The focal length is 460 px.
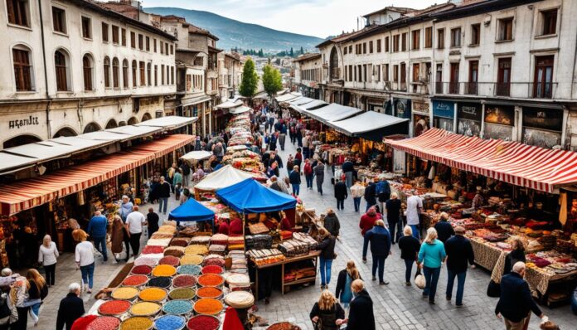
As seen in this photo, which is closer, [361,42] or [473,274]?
[473,274]

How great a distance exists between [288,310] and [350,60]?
32.8m

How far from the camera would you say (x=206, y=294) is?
9578mm

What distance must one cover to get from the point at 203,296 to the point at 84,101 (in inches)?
602

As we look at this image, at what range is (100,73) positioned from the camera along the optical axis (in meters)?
23.6

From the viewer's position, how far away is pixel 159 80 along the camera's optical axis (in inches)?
1368

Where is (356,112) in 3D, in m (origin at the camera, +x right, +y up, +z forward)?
(5.03, 3.87, 34.00)

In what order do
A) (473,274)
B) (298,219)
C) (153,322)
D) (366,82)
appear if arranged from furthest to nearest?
(366,82) → (298,219) → (473,274) → (153,322)

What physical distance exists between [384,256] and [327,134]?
27.2 m

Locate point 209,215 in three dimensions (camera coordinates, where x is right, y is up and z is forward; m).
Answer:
(-2.37, -1.53, 13.82)

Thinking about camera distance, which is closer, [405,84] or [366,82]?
[405,84]

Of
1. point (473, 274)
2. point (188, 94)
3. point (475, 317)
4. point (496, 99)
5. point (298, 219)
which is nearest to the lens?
point (475, 317)

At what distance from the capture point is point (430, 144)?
2108 cm

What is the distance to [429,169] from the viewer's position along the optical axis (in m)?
23.3

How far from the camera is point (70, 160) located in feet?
55.6

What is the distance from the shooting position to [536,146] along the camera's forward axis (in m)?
16.9

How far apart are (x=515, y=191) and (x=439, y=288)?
24.1 feet

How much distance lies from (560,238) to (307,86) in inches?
2381

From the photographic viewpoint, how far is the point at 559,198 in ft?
47.9

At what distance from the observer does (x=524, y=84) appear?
17.7 meters

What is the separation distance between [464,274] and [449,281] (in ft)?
1.35

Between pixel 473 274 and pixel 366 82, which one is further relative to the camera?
pixel 366 82

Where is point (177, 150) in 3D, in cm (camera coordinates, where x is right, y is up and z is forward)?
(-776, 102, 3241)
